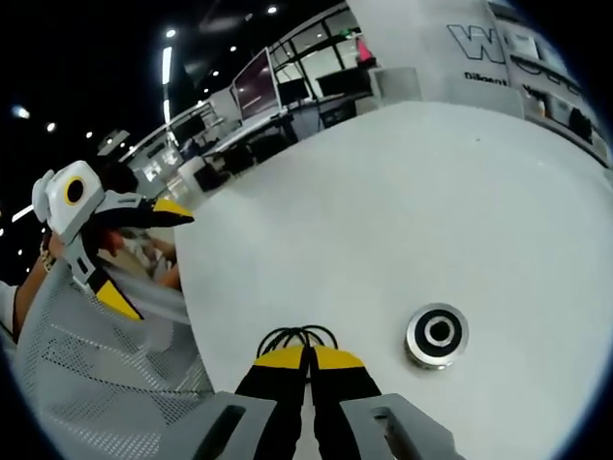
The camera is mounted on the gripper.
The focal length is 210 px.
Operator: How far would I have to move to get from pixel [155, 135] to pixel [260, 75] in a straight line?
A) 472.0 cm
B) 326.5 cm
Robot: A) 472.0 cm
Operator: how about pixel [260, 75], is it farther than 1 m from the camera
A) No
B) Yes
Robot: A) No
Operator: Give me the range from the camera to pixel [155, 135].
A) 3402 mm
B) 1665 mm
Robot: A) 3402 mm
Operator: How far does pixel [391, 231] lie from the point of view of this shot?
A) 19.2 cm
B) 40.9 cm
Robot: A) 19.2 cm
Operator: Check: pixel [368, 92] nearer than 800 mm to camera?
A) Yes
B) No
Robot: B) No
